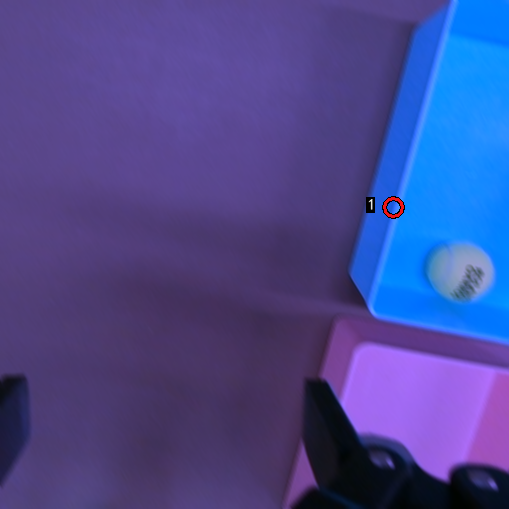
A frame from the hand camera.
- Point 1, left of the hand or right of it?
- It's right for point 1.
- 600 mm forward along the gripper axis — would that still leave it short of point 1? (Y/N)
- N.
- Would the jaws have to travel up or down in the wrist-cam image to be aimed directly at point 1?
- Shift up, then it points at point 1.
